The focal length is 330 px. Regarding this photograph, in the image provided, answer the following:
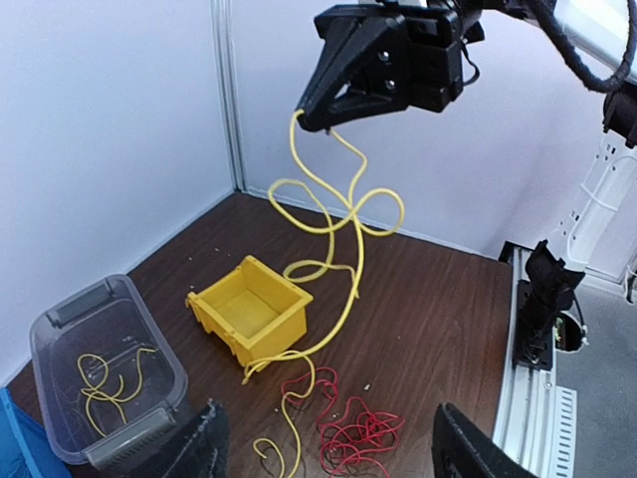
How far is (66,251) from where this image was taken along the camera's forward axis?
0.50m

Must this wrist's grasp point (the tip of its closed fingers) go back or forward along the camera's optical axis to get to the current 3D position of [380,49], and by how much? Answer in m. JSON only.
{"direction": "forward", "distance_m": 0.076}

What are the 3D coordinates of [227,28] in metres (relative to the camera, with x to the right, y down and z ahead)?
(-0.237, -0.524, 0.656)

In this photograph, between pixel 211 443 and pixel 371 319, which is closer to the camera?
pixel 211 443

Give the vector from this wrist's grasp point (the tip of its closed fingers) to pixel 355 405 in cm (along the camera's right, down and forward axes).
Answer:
(3.6, 15.1, 31.1)

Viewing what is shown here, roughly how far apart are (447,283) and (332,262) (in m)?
0.22

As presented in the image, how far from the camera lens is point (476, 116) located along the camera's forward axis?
1.828 feet

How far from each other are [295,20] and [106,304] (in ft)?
2.10

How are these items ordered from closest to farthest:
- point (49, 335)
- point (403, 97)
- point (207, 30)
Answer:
point (403, 97)
point (49, 335)
point (207, 30)

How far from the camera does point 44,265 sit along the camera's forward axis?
1.496ft

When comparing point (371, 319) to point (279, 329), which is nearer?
point (279, 329)

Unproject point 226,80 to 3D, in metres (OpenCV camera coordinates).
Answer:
(-0.249, -0.417, 0.733)

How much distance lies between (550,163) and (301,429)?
62.3 centimetres

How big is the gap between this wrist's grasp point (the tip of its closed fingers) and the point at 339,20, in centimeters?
21.8

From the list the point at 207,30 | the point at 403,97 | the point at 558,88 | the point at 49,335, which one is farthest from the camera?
the point at 207,30

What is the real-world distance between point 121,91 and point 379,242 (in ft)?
1.98

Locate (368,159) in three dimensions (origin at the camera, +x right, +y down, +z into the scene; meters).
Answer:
(0.091, -0.195, 0.713)

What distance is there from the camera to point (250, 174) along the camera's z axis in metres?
0.89

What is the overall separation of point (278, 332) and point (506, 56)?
0.59 meters

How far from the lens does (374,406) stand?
0.40m

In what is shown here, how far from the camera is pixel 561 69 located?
42.8 cm

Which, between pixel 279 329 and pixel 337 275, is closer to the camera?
pixel 279 329

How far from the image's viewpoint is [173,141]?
67.2 centimetres

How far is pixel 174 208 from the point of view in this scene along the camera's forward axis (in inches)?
28.91

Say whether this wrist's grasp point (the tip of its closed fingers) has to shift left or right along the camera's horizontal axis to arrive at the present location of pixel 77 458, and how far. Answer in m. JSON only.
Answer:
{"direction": "left", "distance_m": 0.232}

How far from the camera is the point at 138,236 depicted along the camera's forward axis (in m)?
0.66

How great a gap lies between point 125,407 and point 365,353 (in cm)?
35.9
